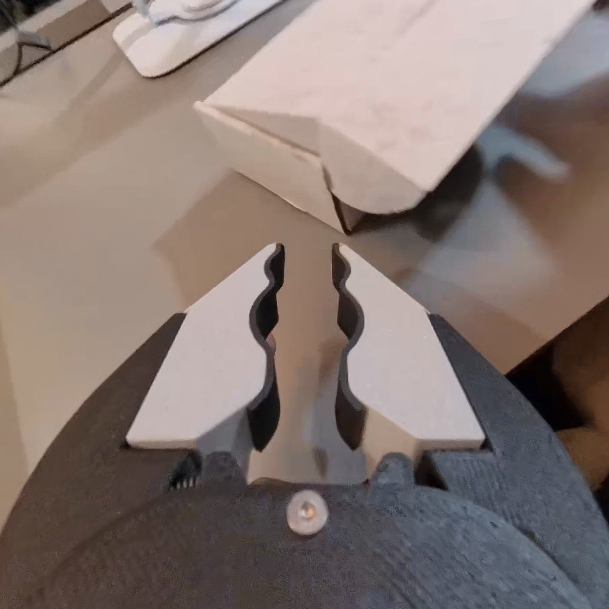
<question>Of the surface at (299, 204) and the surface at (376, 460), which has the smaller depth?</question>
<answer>surface at (376, 460)</answer>
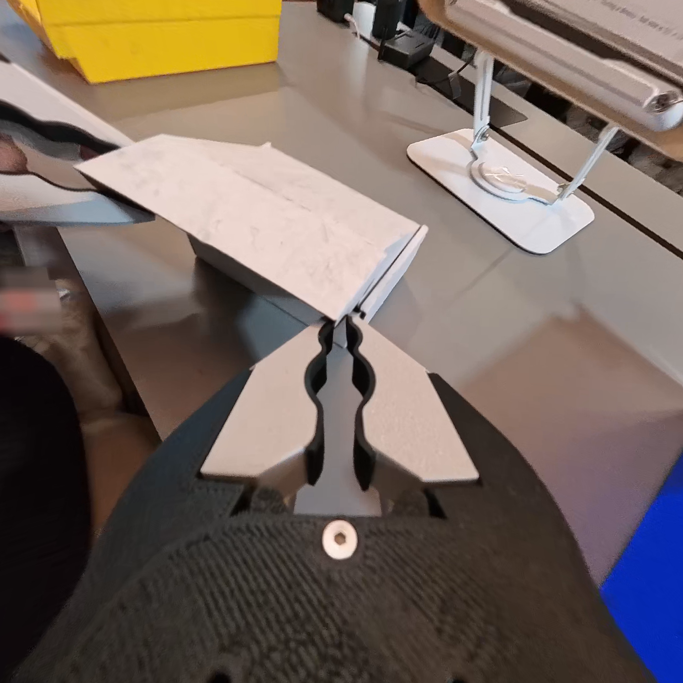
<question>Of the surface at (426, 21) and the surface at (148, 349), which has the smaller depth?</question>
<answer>surface at (148, 349)</answer>
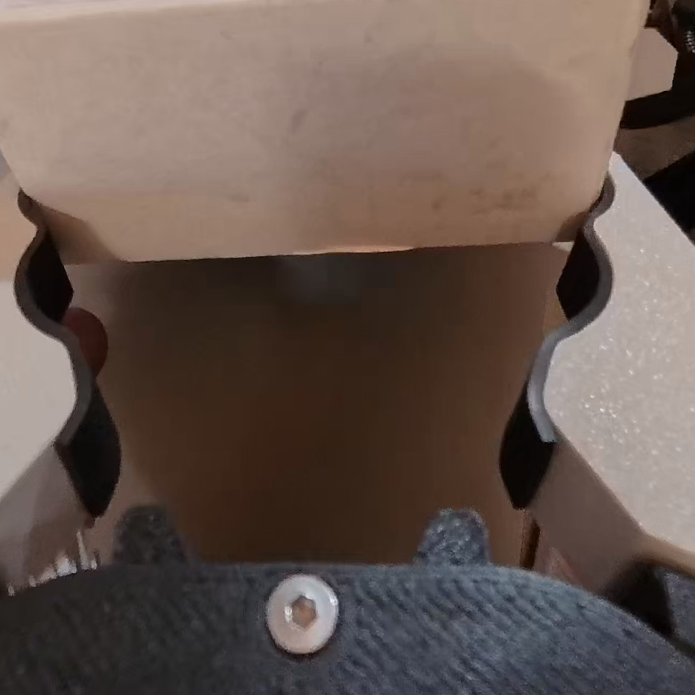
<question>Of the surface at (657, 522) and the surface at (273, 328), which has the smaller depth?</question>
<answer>surface at (657, 522)</answer>
